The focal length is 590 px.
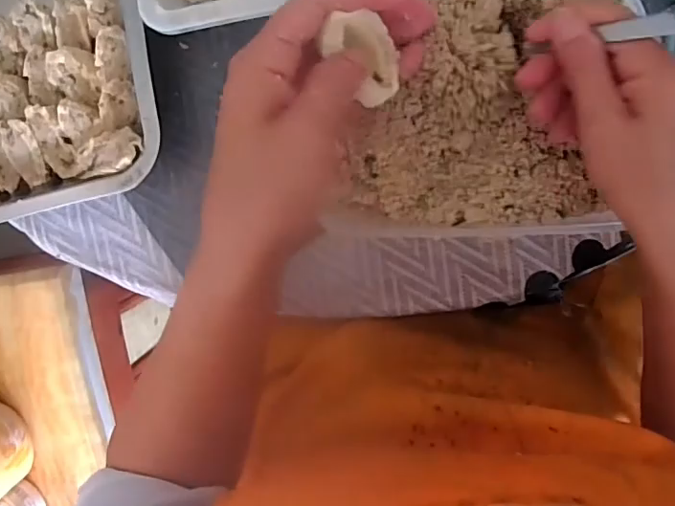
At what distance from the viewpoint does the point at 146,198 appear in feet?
1.344

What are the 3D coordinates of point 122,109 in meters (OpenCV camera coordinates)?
(-0.143, -0.098, 0.369)

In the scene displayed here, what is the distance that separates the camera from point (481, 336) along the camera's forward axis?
40.2cm

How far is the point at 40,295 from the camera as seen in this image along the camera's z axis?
1.920 ft

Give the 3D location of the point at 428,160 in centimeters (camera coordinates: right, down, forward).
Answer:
(5.1, -5.2, 32.9)

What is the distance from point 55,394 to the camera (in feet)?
1.969

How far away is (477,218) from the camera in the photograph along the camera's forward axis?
32.2 centimetres

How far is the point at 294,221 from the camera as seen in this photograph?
0.807 feet

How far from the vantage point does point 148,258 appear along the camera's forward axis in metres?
0.420

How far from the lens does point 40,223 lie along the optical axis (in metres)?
0.420

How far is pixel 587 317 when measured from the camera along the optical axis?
0.417 m
